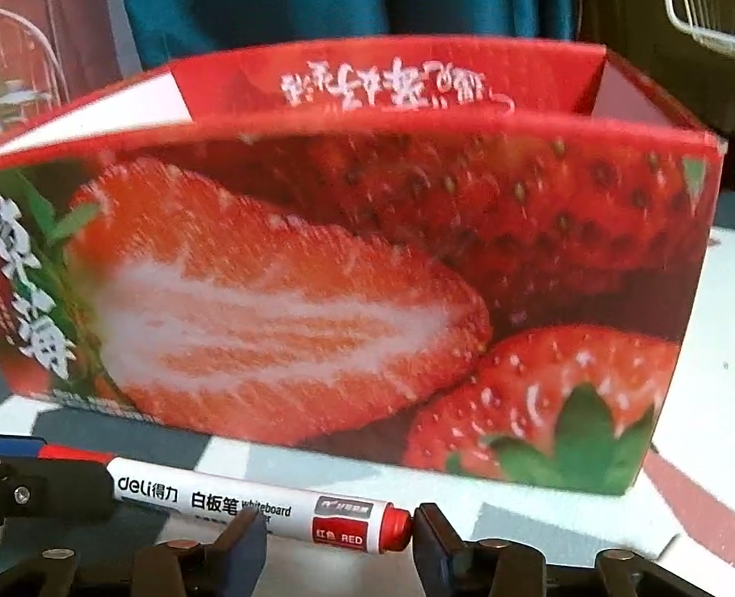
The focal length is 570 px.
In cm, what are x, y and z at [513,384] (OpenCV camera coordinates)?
(4.5, 2.6, 16.9)

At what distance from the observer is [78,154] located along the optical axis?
0.167 meters

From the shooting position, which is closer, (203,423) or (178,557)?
(178,557)

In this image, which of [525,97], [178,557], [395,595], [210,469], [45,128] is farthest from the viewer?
[525,97]

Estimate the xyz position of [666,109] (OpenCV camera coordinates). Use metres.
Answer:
(0.101, -0.068, 0.168)

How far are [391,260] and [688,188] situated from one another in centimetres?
8.3

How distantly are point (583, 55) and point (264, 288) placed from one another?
251mm

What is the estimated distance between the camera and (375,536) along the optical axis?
5.21 inches

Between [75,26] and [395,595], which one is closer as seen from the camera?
[395,595]

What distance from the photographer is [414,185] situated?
0.478ft

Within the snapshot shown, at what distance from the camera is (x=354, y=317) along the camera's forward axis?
17.2 centimetres

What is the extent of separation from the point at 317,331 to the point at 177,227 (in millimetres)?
56

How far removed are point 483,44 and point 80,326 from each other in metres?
0.271

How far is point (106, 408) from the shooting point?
0.777ft

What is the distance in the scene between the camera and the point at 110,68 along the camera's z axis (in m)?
0.900

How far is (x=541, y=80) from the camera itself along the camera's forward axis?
31.8 cm

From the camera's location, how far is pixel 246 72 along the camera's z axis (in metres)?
0.366

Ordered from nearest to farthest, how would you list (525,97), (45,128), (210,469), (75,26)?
(210,469) → (45,128) → (525,97) → (75,26)

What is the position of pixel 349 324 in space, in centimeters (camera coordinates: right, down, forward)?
(-0.6, 0.8, 17.4)

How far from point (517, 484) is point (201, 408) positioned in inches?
4.92

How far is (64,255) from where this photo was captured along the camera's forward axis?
0.192m

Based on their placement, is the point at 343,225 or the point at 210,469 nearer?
the point at 343,225

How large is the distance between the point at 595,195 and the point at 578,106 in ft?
0.722
